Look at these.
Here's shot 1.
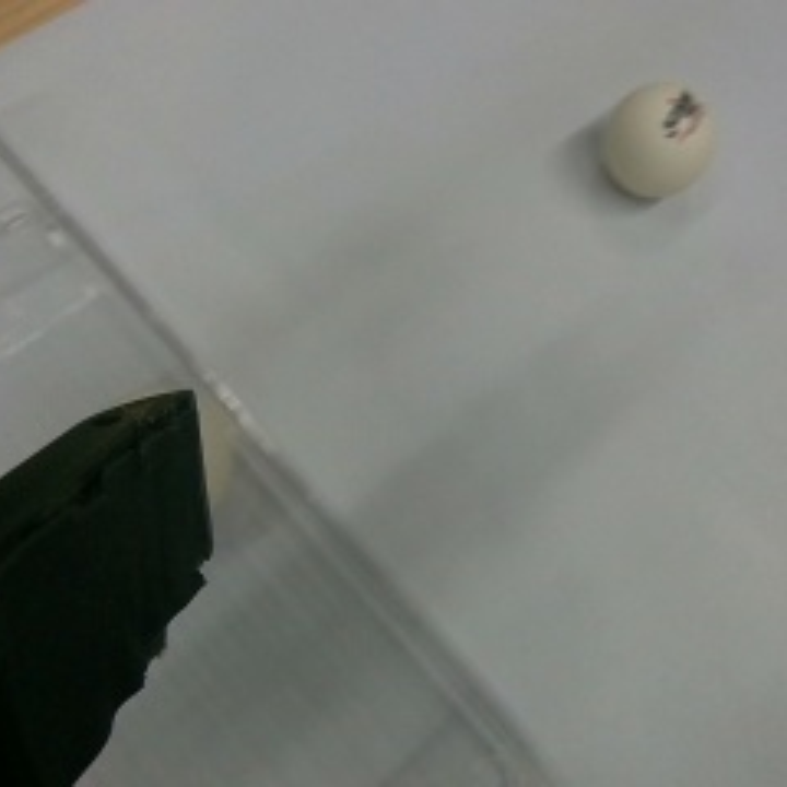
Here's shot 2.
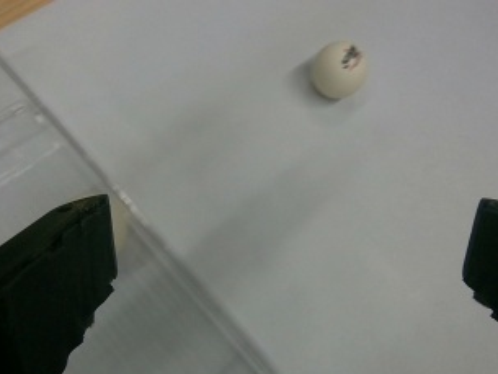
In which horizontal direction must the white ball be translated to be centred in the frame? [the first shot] left
